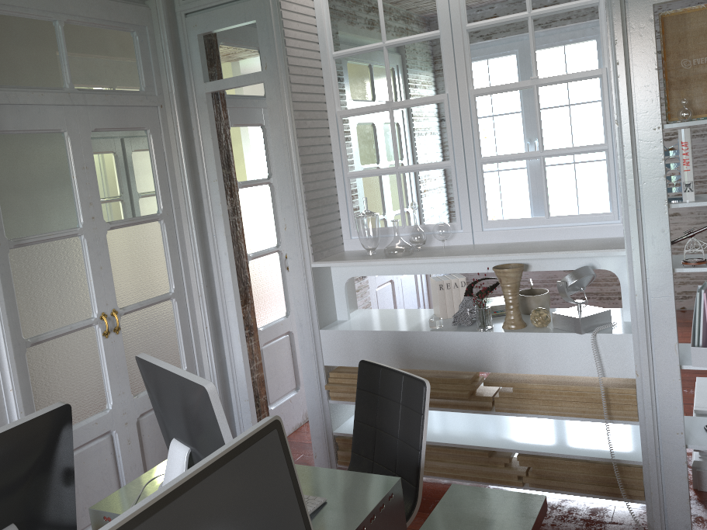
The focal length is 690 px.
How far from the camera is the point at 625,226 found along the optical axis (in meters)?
2.74

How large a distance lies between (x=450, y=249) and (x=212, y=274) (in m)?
1.32

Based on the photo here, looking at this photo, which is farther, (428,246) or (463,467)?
(428,246)

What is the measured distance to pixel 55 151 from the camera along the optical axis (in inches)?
117

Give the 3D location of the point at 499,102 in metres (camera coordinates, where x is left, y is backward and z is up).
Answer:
(-0.69, -3.23, 0.77)

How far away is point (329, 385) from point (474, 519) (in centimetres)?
175

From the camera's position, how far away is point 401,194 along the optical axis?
3534mm

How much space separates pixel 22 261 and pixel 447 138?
2.01 m

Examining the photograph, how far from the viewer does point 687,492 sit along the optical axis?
2.83 meters

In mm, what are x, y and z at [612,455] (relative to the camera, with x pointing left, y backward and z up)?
(-1106, -2982, -813)

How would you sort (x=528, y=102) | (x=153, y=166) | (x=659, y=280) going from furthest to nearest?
(x=153, y=166) → (x=528, y=102) → (x=659, y=280)

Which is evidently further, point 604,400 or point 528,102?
point 528,102

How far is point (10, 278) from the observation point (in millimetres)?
2749

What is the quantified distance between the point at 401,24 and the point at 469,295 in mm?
1383

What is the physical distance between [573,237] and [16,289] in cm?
242

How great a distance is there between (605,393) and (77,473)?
2289 millimetres

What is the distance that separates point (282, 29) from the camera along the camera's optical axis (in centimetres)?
329

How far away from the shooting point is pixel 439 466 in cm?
335

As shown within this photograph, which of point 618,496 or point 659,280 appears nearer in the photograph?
point 659,280

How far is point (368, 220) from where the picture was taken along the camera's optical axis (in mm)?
3410

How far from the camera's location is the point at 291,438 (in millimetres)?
4404

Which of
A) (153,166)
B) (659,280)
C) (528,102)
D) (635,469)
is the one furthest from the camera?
(153,166)

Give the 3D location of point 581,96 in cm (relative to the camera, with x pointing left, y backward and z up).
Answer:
(-102, -306, 76)
